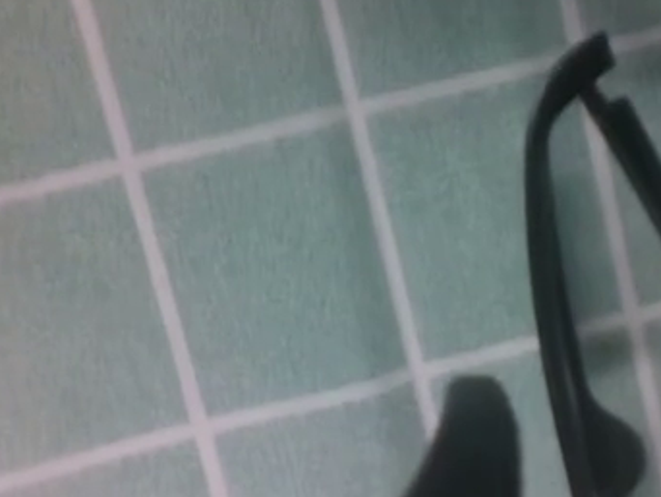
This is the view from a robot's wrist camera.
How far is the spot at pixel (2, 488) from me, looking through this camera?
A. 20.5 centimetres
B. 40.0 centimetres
A
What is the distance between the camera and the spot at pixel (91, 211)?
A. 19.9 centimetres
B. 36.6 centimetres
A
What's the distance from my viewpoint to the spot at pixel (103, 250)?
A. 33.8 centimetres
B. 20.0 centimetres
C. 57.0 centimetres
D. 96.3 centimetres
B
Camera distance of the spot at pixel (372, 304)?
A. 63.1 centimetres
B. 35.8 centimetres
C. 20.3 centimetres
C
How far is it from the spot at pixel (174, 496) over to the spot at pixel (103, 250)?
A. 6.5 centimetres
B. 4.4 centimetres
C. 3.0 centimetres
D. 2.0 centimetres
B
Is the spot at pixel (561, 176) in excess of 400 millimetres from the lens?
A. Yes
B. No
B
